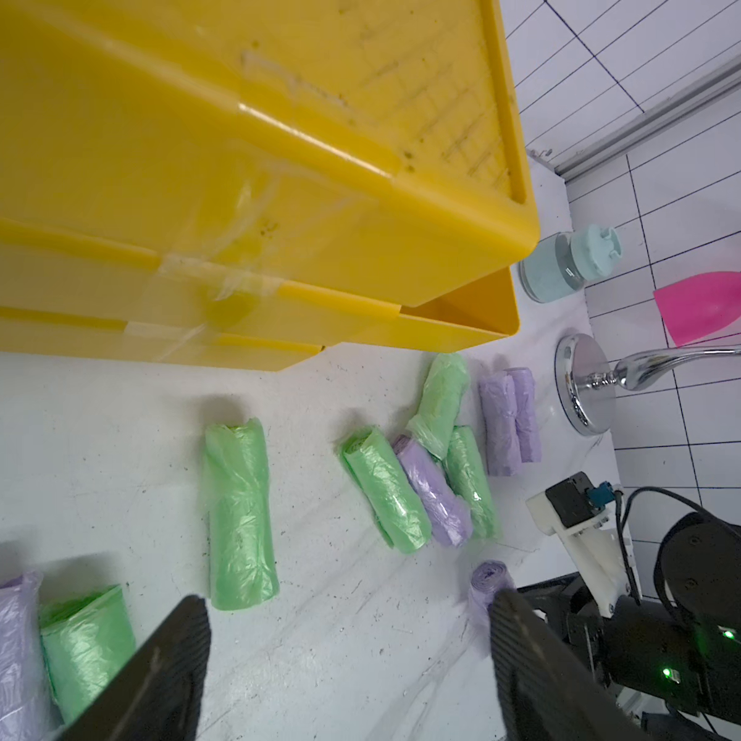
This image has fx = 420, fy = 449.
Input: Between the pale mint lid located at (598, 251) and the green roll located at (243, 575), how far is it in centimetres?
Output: 54.5cm
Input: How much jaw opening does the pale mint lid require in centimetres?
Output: 6.5cm
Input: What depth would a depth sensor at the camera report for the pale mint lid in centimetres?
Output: 53.3cm
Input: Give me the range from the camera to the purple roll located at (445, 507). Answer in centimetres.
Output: 37.8cm
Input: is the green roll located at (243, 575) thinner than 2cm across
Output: no
